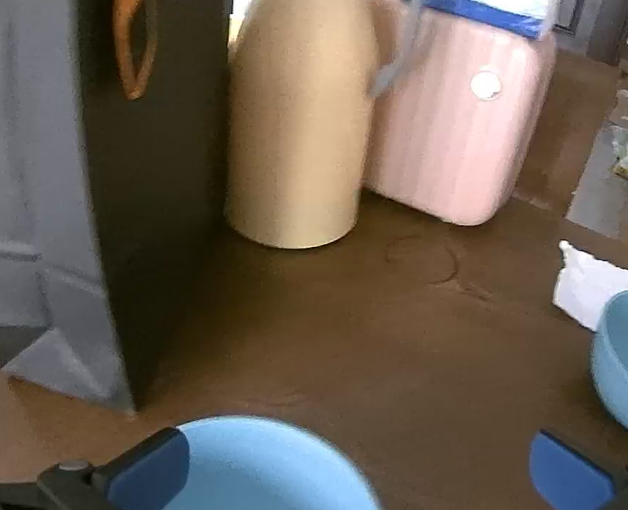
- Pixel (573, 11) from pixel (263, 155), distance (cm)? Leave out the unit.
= 458.7
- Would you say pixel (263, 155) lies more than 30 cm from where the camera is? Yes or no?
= Yes.
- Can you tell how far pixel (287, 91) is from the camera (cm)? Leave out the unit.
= 44.9
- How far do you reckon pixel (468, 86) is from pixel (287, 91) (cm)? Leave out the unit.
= 17.8
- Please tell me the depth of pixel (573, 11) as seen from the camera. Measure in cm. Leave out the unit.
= 392.1
